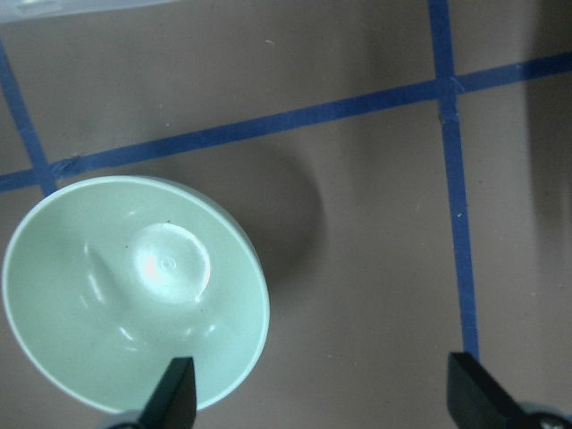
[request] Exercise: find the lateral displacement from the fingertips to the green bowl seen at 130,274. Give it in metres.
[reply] From here, 0.110 metres to the left.
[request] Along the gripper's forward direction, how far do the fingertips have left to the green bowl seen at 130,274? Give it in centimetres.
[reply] The green bowl seen at 130,274 is 9.7 centimetres ahead.
